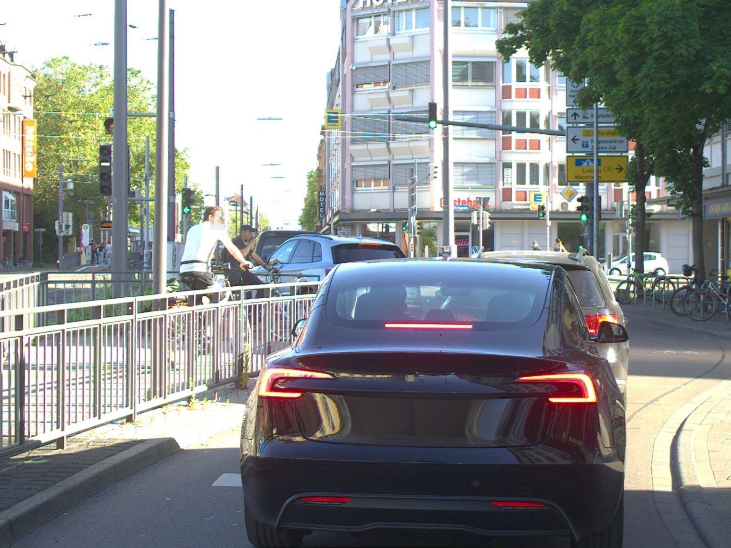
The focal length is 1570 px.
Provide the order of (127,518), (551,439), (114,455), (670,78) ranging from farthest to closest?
(670,78) → (114,455) → (127,518) → (551,439)

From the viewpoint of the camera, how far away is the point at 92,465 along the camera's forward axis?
9793mm

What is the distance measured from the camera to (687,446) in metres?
12.0

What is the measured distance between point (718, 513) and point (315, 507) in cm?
309

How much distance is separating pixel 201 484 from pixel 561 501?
3716mm

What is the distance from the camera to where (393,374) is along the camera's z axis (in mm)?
6878

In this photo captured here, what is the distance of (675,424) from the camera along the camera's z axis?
1339 centimetres

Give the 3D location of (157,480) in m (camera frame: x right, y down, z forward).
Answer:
(-1.33, 1.31, 10.03)

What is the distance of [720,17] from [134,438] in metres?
22.1

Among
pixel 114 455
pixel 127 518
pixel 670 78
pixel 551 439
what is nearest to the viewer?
pixel 551 439

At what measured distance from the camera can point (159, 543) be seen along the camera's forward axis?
806 cm

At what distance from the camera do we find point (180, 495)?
9.48 metres

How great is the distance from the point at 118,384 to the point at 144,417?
57 cm

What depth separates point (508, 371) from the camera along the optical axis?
6.88 m

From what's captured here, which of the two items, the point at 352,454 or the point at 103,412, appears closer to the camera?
the point at 352,454

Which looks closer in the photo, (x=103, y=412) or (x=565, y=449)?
(x=565, y=449)

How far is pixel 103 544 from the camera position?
26.2 feet

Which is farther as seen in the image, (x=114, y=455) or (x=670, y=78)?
(x=670, y=78)

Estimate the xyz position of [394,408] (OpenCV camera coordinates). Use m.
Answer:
(0.12, 0.58, 6.84)

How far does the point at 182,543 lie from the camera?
26.3 feet

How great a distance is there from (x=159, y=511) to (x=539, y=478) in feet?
9.70

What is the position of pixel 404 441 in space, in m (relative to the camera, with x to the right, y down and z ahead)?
(0.17, 0.73, 6.88)

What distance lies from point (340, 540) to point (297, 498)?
866 millimetres
